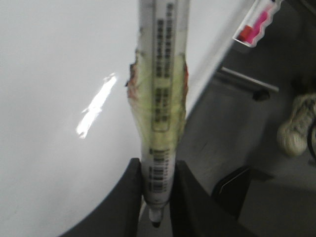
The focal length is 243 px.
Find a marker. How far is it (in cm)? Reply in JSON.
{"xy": [161, 99], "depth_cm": 7.4}
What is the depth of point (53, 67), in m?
0.221
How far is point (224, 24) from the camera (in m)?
0.266
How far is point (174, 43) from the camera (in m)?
0.066
